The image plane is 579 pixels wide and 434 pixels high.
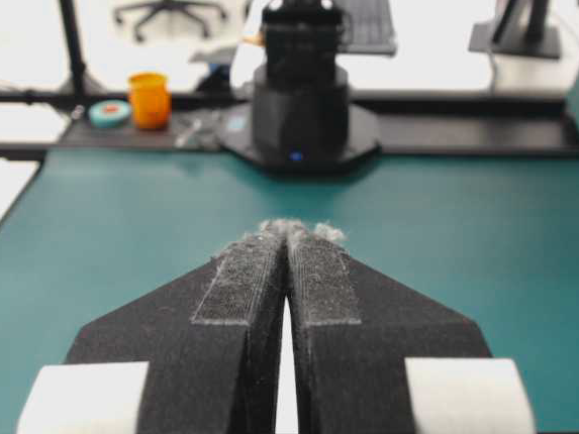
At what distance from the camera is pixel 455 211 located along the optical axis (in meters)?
0.719

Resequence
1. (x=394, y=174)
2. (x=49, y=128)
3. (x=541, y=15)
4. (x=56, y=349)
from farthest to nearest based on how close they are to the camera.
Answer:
1. (x=541, y=15)
2. (x=49, y=128)
3. (x=394, y=174)
4. (x=56, y=349)

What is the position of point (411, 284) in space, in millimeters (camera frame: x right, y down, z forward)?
(113, 62, 606)

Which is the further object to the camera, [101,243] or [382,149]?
[382,149]

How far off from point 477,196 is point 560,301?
0.192m

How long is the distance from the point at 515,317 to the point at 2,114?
2.491 feet

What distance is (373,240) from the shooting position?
2.188ft

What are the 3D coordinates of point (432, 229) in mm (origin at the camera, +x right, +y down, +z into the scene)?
(150, 13, 686)

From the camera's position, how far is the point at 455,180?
2.554 feet

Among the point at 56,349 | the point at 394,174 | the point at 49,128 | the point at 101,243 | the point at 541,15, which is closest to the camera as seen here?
the point at 56,349

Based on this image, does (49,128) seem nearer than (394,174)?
No

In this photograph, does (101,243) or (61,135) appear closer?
(101,243)

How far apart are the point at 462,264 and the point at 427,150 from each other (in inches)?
9.49

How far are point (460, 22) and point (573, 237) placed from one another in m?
0.781

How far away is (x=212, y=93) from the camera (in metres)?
0.949

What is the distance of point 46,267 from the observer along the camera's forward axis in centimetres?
62.5

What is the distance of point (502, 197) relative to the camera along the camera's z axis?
0.746 metres

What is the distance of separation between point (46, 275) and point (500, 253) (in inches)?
17.22

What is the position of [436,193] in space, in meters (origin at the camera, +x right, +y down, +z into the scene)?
(0.168, -0.027, 0.752)

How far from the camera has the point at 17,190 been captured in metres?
0.760

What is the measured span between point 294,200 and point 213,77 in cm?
35.1

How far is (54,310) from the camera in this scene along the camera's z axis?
572 mm

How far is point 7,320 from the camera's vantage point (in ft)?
1.839
